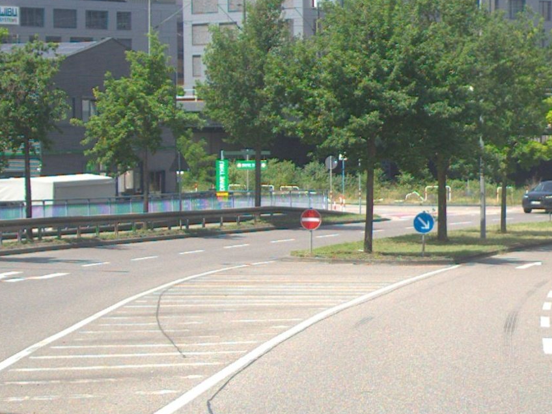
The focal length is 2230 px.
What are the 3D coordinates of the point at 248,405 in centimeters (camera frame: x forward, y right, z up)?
(1783, -22, -158)

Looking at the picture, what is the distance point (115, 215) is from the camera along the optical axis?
69640mm

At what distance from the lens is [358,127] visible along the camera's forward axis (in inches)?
2417

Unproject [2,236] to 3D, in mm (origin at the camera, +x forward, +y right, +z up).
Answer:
(59680, -7276, -794)

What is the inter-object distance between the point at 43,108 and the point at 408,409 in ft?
156

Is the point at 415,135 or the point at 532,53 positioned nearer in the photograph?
the point at 415,135

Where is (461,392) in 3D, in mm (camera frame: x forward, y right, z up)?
(19292, 1614, -1600)

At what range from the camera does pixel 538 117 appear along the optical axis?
74.5m

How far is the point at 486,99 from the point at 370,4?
4.24 metres

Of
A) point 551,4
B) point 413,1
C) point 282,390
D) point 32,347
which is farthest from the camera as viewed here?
point 551,4

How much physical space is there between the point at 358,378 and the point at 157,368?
7.13 feet

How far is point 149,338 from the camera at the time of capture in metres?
26.2

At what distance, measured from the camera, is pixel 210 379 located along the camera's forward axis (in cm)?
2019

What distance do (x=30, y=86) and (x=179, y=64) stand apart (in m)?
12.6

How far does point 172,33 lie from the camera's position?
7706 centimetres

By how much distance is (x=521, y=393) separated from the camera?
19205 mm

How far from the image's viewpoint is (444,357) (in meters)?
23.8

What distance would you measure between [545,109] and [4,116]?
1959 cm

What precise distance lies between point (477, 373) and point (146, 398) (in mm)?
4240

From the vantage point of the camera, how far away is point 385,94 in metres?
61.3

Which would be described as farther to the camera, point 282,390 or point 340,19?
point 340,19

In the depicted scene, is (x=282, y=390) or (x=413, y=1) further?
(x=413, y=1)

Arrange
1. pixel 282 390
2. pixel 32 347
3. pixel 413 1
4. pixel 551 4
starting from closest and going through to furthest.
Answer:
pixel 282 390 < pixel 32 347 < pixel 413 1 < pixel 551 4
